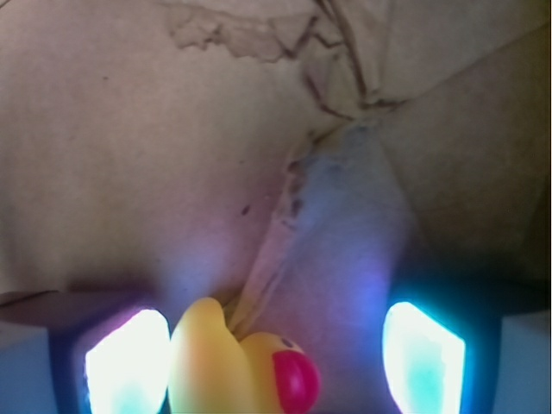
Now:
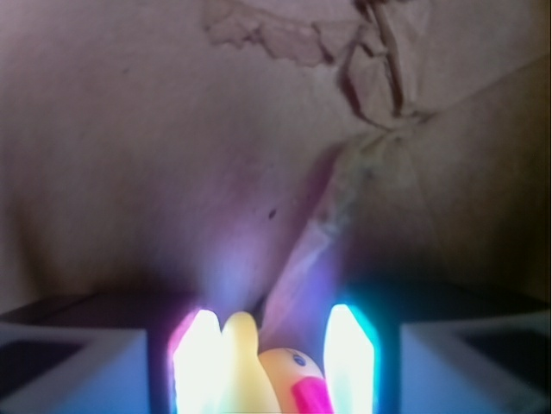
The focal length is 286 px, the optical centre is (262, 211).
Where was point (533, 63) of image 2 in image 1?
moved
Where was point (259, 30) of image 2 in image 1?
moved
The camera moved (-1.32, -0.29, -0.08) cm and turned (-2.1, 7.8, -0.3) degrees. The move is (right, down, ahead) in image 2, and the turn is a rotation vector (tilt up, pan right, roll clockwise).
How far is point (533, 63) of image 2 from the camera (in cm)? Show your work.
Match in image 1: it moved, so can't triangulate
Depth: about 4.9 cm
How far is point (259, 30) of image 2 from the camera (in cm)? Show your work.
Match in image 1: it moved, so can't triangulate
Depth: about 4.5 cm
